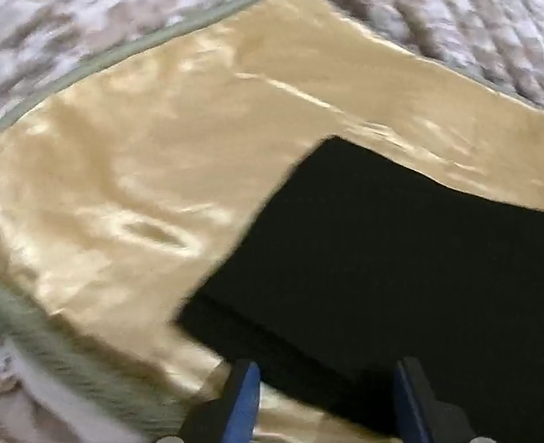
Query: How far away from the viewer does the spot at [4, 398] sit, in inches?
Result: 4.4in
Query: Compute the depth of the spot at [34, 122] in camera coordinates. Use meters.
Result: 0.188m
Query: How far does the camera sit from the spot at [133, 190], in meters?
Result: 0.178m
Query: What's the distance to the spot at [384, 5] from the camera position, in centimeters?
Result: 46.1cm
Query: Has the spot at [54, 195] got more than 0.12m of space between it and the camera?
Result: yep
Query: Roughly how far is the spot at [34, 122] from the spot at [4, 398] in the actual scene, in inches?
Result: 5.5in
